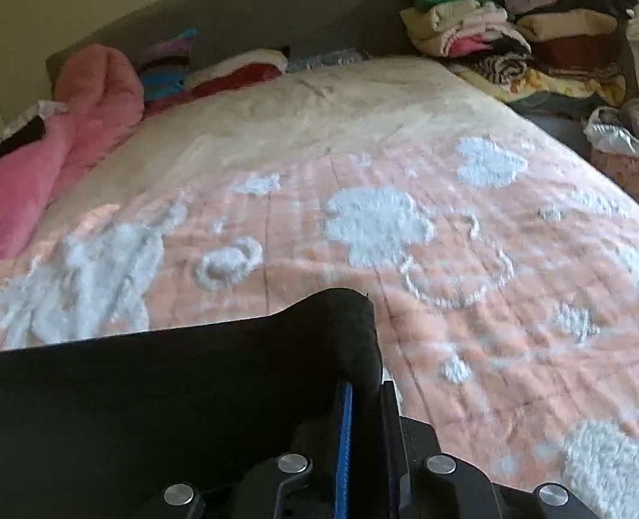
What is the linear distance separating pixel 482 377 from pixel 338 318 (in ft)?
0.307

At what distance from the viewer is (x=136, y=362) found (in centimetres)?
16.7

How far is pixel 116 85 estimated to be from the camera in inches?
51.93

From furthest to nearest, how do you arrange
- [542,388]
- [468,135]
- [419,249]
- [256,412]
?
[468,135], [419,249], [542,388], [256,412]

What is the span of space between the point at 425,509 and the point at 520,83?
4.655 ft

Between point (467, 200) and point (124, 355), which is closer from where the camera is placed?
point (124, 355)

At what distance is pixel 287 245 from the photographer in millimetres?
315

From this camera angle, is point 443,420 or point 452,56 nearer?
point 443,420

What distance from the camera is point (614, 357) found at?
15.7cm

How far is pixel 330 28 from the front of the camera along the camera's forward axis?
1.502 m

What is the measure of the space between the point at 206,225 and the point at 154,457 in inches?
11.18

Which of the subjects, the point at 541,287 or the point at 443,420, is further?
the point at 541,287

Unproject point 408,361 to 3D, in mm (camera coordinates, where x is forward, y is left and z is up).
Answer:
(190, -48, -55)

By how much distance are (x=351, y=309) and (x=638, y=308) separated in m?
0.205

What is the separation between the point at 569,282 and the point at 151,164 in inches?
29.35

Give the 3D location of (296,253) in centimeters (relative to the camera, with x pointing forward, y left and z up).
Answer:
(30.0, 1.9, 0.5)

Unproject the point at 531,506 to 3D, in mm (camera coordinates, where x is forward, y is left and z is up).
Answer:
(52, -42, -49)

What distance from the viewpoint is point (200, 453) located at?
128 millimetres

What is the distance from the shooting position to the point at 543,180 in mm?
339

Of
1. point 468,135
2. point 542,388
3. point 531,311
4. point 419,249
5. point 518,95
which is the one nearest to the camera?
point 542,388

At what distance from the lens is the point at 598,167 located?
96.1 centimetres

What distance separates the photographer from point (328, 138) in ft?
1.885

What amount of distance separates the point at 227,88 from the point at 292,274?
53.88 inches
